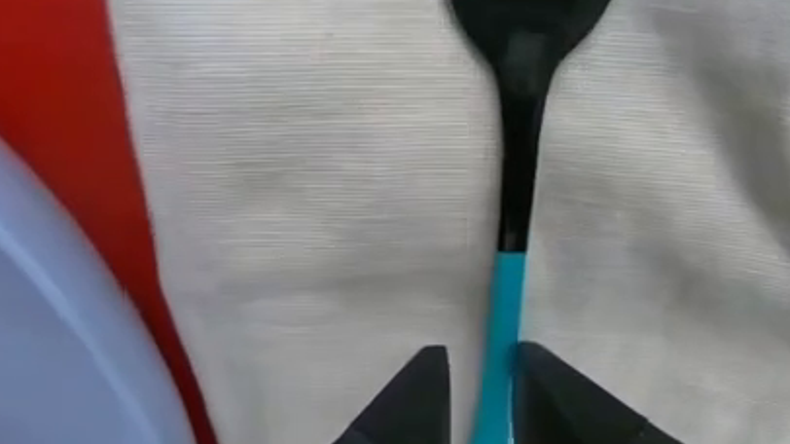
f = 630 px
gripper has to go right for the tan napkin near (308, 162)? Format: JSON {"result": false}
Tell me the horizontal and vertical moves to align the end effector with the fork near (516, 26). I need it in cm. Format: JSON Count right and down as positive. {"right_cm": 0.4, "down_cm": -5.6}
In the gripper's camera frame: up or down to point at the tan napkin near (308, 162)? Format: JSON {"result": "up"}
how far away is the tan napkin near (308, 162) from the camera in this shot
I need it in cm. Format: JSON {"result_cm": 10.0}
